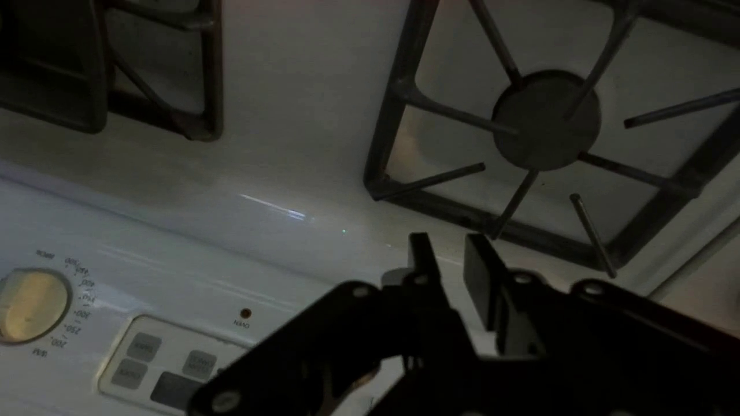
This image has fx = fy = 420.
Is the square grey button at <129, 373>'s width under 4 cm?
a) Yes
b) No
a

